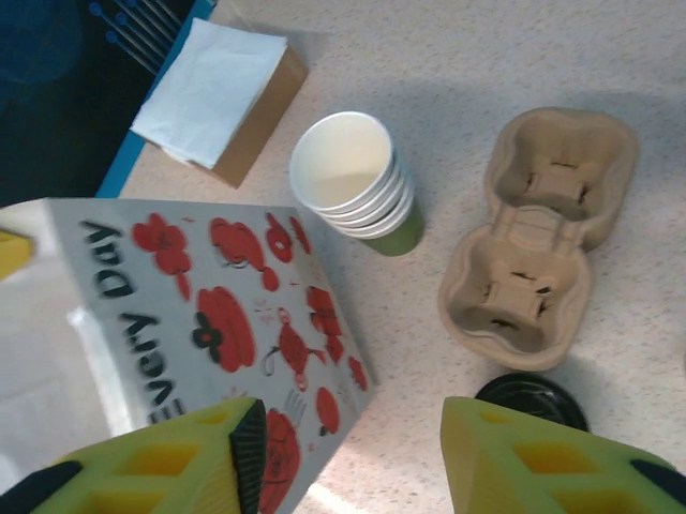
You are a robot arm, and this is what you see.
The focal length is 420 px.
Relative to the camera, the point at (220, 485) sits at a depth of 2.5 in.
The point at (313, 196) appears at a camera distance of 13.8 in.
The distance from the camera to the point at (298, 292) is 14.3 in.
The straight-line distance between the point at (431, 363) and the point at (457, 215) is 6.4 in.
